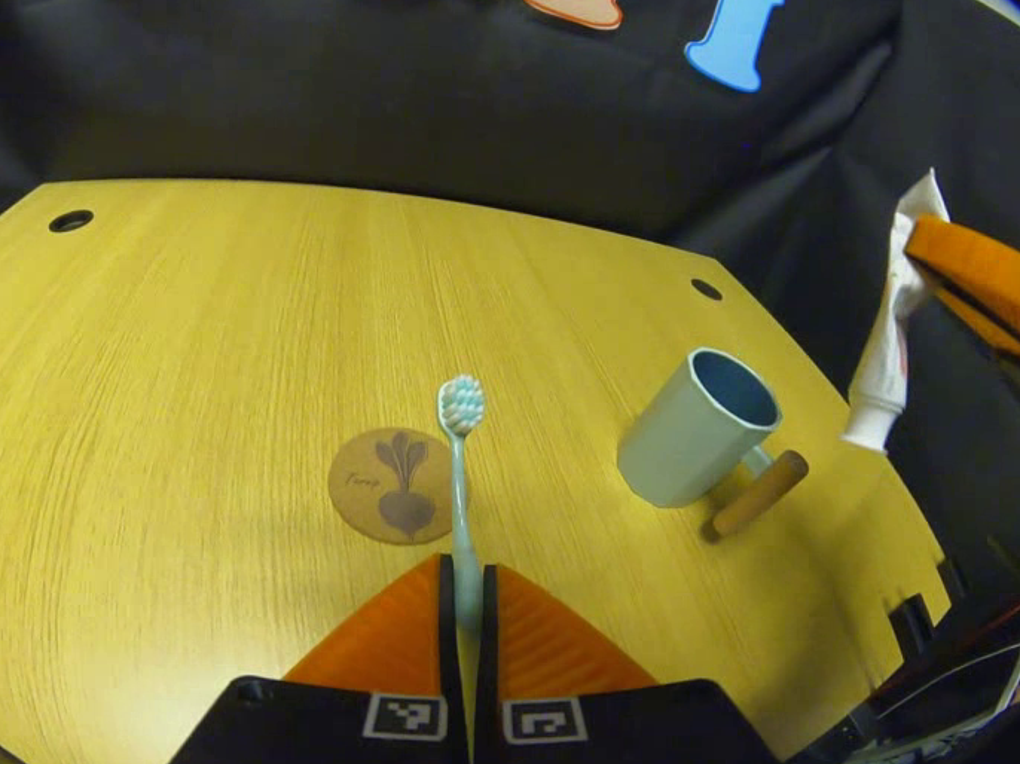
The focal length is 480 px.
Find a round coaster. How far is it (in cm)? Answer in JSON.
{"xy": [391, 486], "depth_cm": 25.9}
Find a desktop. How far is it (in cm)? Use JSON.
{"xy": [121, 425], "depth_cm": 22.6}
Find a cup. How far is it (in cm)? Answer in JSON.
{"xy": [699, 425], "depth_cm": 25.7}
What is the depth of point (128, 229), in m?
0.372
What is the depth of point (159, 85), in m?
0.361
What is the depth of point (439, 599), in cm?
11.6
